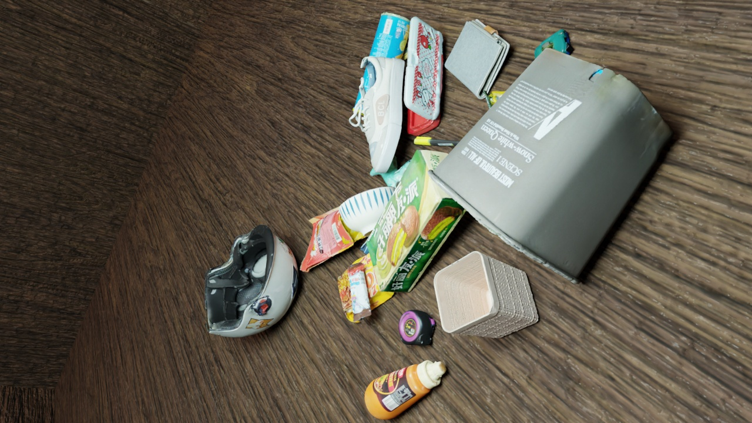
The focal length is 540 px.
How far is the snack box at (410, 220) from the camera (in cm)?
89.8
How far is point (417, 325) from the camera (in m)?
0.867
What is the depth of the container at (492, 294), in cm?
74.1
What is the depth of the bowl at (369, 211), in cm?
101.1
